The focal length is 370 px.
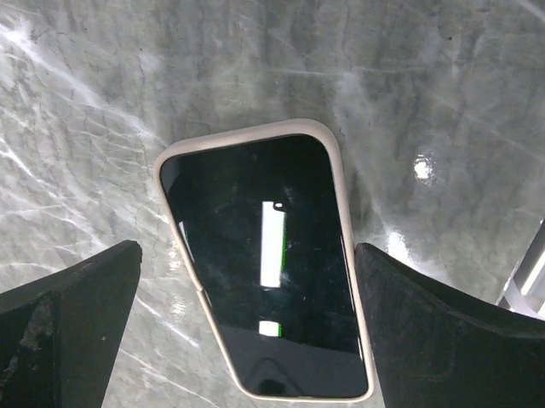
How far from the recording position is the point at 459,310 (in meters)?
0.081

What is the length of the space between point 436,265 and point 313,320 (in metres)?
0.060

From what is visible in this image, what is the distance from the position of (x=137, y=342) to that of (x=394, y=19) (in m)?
0.214

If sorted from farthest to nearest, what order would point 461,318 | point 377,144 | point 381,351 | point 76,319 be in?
point 377,144 > point 381,351 > point 76,319 > point 461,318

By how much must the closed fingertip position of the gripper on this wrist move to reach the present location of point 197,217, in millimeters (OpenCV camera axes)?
(-21, -12, 8)

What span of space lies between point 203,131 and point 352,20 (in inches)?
2.70

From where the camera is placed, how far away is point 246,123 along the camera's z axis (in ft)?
0.477

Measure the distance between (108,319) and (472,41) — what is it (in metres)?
0.148

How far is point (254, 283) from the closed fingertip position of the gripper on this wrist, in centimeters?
2.7

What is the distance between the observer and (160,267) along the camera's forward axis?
189mm

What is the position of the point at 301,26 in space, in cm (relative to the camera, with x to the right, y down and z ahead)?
(1.0, -6.1, 12.6)

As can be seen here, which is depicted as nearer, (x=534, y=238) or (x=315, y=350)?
(x=534, y=238)

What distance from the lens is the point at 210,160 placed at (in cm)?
14.4

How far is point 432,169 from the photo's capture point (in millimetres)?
143

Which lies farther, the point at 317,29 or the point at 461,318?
the point at 317,29

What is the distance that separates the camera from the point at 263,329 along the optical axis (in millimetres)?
182

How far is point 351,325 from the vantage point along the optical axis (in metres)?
0.172

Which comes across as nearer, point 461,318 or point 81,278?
point 461,318

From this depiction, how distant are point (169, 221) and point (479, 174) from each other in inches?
4.96

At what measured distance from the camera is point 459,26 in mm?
119

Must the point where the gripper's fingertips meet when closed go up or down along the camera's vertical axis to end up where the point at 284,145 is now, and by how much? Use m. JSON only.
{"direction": "up", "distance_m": 0.039}

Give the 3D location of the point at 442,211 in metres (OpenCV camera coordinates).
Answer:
(0.068, 0.003, 0.150)

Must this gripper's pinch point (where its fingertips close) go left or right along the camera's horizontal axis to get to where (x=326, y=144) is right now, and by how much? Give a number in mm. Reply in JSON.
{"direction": "right", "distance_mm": 30}

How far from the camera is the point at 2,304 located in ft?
0.262

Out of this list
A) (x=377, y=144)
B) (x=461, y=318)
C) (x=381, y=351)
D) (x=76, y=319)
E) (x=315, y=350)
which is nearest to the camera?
(x=461, y=318)

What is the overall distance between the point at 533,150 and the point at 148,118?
0.479 feet

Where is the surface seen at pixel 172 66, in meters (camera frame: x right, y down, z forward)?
(-0.038, -0.053, 0.139)
